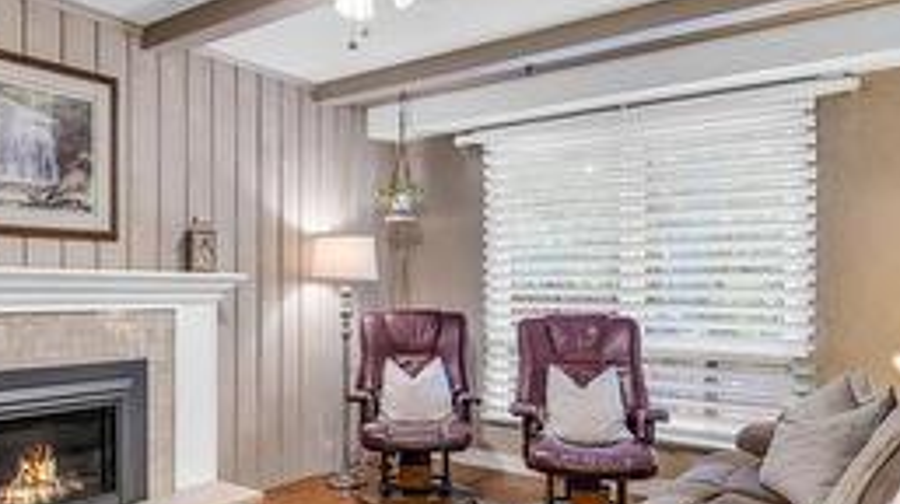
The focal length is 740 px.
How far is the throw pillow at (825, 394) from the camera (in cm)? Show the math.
Edge pixels: (780, 421), (878, 389)
Actual size ≈ 38.1 cm
Size in the image = √((878 − 780)² + (421 − 389)²) = 103 px
Depth = focal length × actual size ÷ size in the image = 740 × 38.1 ÷ 103 = 273.7 cm
